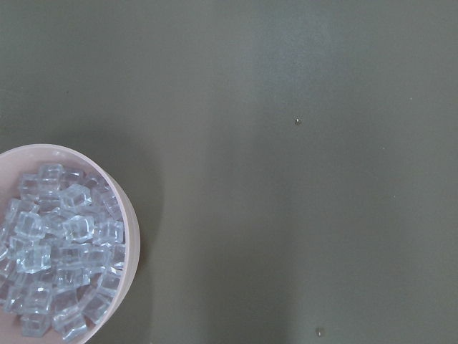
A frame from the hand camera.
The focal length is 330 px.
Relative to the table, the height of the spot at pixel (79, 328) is 6.2cm.
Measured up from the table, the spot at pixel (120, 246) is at 6.0cm.
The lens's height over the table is 37.8cm.
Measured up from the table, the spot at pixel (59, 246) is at 6.6cm.
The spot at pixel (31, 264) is 7.9cm above the table.
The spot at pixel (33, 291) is 6.6cm above the table.
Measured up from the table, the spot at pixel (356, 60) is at 0.0cm.
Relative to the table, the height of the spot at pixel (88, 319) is 6.1cm.
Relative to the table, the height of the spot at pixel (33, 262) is 7.8cm.
